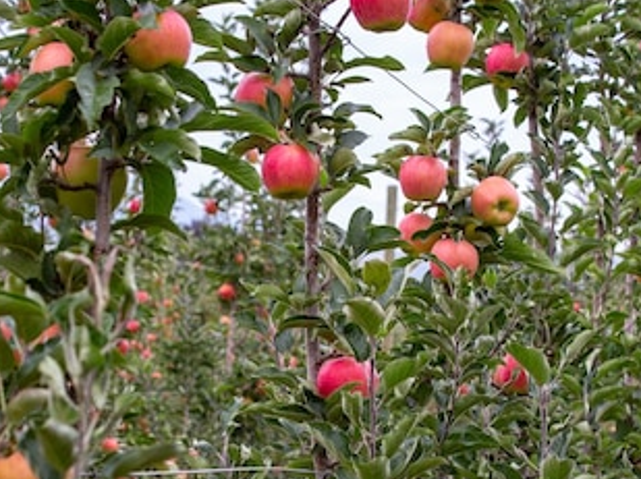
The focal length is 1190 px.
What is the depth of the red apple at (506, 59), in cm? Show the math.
Edges: (483, 59), (530, 59)
True size ≈ 12.0 cm
Size in pixels = 530 − 483 = 47 px
Depth = focal length × true size / size in pixels = 1190 × 12.0 / 47 = 303.8 cm
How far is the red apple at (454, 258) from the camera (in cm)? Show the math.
Edges: (430, 254), (478, 254)
True size ≈ 10.5 cm
Size in pixels = 478 − 430 = 48 px
Depth = focal length × true size / size in pixels = 1190 × 10.5 / 48 = 260.3 cm
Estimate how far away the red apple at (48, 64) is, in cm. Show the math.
Edges: (52, 41), (52, 104)
True size ≈ 8.5 cm
Size in pixels = 104 − 41 = 63 px
Depth = focal length × true size / size in pixels = 1190 × 8.5 / 63 = 160.6 cm
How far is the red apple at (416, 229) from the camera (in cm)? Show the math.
Edges: (417, 211), (417, 252)
True size ≈ 9.5 cm
Size in pixels = 252 − 211 = 41 px
Depth = focal length × true size / size in pixels = 1190 × 9.5 / 41 = 275.7 cm
